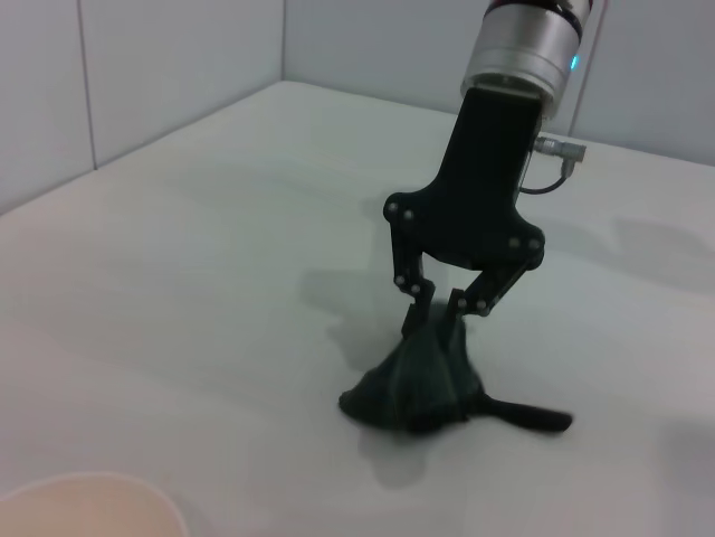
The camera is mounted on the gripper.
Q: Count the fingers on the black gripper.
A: Two fingers
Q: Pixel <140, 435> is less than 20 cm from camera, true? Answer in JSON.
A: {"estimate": false}
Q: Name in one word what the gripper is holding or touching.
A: Cloth
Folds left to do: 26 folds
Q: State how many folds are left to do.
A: 26 folds
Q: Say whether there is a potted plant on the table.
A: No, there is no potted plant on the table.
